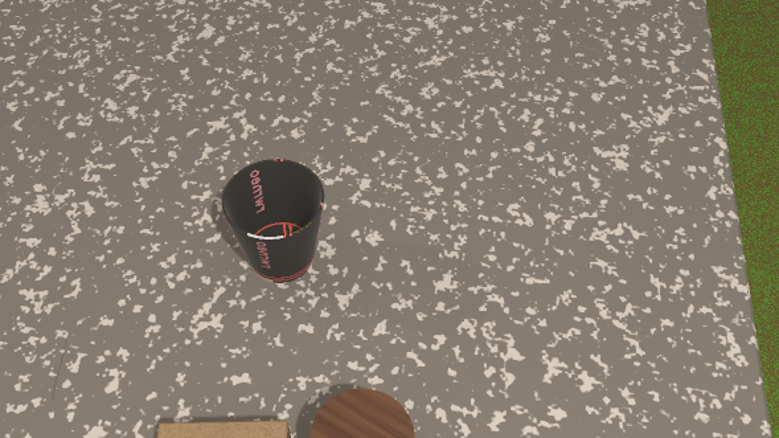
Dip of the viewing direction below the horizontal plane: 53°
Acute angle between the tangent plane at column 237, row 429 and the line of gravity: 88°
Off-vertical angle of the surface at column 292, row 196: 9°
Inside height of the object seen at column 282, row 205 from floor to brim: 0.042 m
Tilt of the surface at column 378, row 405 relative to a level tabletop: 0°
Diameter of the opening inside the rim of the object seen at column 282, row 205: 0.046 m
